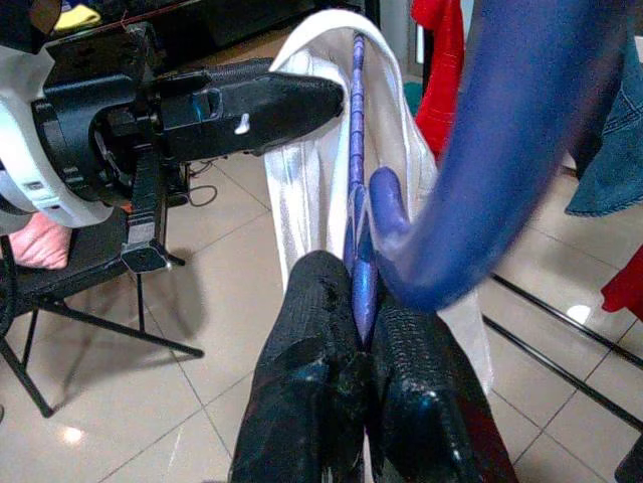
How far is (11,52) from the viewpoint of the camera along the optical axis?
12.4 centimetres

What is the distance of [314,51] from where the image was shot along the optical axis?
0.549ft

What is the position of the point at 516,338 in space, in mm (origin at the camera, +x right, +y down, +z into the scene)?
(469, 246, 964)

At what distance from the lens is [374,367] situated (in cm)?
6.5

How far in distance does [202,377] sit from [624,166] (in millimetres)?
1030

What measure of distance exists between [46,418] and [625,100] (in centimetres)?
142.2

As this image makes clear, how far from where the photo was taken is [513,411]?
859mm

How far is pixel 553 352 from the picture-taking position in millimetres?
931

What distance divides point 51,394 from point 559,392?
1.298 m

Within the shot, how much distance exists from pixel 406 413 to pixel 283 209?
0.113m

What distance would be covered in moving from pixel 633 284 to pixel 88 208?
89.8 centimetres

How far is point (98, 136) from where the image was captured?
0.461 ft

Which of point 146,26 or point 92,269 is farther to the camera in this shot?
point 92,269

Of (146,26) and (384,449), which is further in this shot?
(146,26)

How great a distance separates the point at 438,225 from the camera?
0.062 m

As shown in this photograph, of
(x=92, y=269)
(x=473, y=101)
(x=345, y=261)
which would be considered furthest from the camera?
(x=92, y=269)

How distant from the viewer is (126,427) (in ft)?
3.332

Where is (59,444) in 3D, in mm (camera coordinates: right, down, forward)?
(-660, 523, 1008)

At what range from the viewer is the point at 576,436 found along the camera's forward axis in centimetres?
80.8

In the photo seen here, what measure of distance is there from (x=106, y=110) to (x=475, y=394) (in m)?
0.139

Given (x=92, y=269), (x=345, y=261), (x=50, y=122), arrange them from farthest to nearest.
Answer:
(x=92, y=269), (x=50, y=122), (x=345, y=261)

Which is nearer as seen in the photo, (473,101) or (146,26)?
(473,101)

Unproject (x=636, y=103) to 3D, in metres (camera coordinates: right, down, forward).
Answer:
(0.407, -0.172, 0.518)
